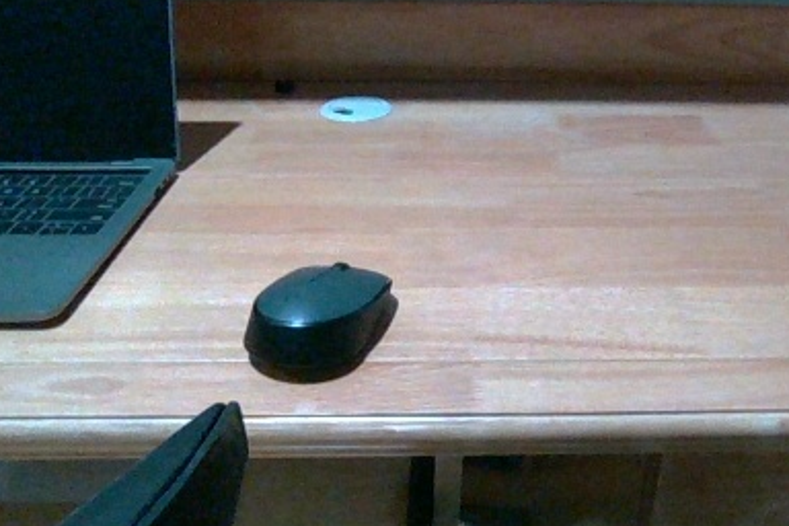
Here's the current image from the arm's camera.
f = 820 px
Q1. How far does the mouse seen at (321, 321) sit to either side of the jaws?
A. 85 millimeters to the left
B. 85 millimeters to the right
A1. A. 85 millimeters to the left

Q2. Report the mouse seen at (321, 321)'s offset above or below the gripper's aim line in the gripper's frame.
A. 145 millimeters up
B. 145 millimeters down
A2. B. 145 millimeters down

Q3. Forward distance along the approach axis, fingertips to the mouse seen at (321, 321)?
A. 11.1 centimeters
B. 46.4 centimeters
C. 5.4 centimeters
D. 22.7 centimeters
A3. D. 22.7 centimeters

